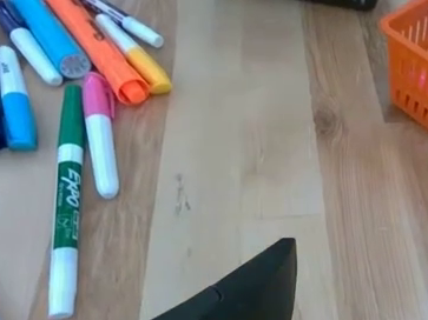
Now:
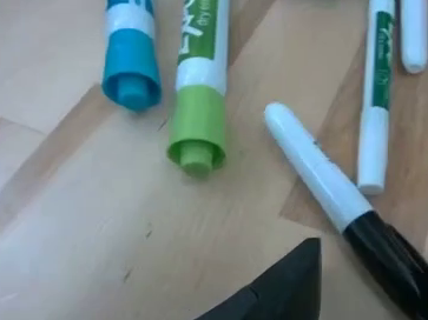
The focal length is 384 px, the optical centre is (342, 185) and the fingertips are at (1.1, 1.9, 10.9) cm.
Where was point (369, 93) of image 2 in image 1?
[53, 238]
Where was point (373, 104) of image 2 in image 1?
[54, 247]
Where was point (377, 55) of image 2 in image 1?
[58, 203]
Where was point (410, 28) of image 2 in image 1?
[99, 163]
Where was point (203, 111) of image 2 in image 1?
out of view
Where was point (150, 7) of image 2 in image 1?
out of view
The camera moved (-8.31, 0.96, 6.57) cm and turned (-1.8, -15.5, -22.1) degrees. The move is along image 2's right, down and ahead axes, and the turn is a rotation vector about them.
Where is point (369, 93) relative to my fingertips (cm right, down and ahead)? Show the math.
In image 1: (53, 238)
Lens distortion: small
Without the rotation = (53, 238) rotated by (1.8, 15.5, 22.1) degrees = (192, 141)
Parallax in x = 192 - 369 = -177 px
Pixels from centre = 192 - 342 = -150 px
Depth = (focal length * move right - pixels from centre * move ahead) / parallax = (384 * (-8.31) - (-150) * 6.57) / (-177) = (-3191.04 - (-985.5)) / (-177) = -2205.54 / (-177) = 12.5 cm
Right of the camera = (x - centre x) * depth / focal length = (369 - 342) * 12.5 / 384 = 0.9 cm
Down from the camera = (y - centre y) * depth / focal length = (93 - 185) * 12.5 / 384 = -3.0 cm
From the fingertips = (right, down, depth) - fingertips = (0.9, -3.0, 12.5) - (1.1, 1.9, 10.9) = (-0.2, -4.9, 1.6) cm
Between the fingers? no
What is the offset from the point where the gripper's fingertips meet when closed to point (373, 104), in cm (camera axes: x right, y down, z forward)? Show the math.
In image 1: (54, 247)
Lens distortion: small
Without the rotation = (54, 247) rotated by (1.8, 15.5, 22.1) degrees = (190, 148)
Parallax in x = 190 - 373 = -183 px
Pixels from centre = 190 - 342 = -152 px
Depth = (focal length * move right - pixels from centre * move ahead) / parallax = (384 * (-8.31) - (-152) * 6.57) / (-183) = (-3191.04 - (-998.64)) / (-183) = -2192.4 / (-183) = 12.0 cm
Right of the camera = (x - centre x) * depth / focal length = (373 - 342) * 12.0 / 384 = 1.0 cm
Down from the camera = (y - centre y) * depth / focal length = (104 - 185) * 12.0 / 384 = -2.5 cm
From the fingertips = (right, down, depth) - fingertips = (1.0, -2.5, 12.0) - (1.1, 1.9, 10.9) = (-0.1, -4.4, 1.1) cm
Between the fingers? no
